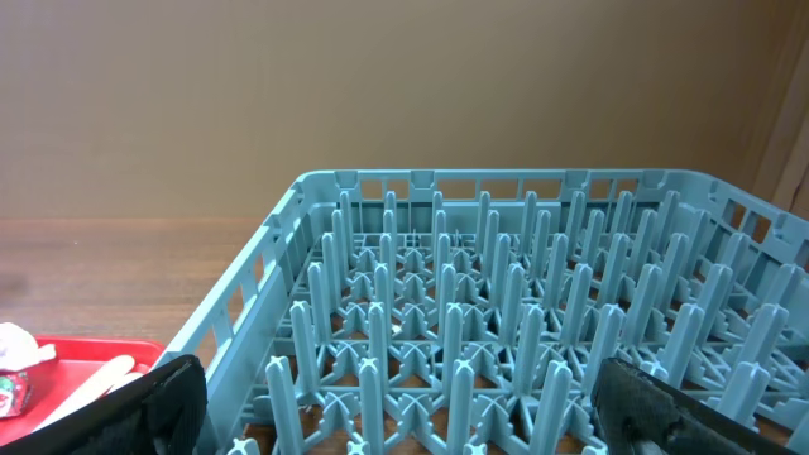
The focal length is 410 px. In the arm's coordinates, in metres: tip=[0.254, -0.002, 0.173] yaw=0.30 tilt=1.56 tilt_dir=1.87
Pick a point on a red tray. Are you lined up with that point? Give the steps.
Red tray: at (57, 377)
Where the gripper would land if lowered straight down: below the image
Offset right in the image ≈ -0.287 m
Offset up in the image ≈ 0.178 m
Image right, in the arm's axes = (cos(yaw), sin(yaw)) = (cos(0.30), sin(0.30)) = (0.955, 0.296)
Image up, in the arm's axes = (-sin(yaw), cos(yaw)) = (-0.296, 0.955)
Move = offset right × image right + offset up × image up = -0.287 × (0.955, 0.296) + 0.178 × (-0.296, 0.955) = (-0.327, 0.085) m
Target = tip + move = (0.254, -0.002) + (-0.327, 0.085) = (-0.073, 0.083) m
Length of the move = √((-0.327)² + 0.085²) = 0.338 m
Lined up (within 0.02 m)? 0.338 ≥ 0.02, so no
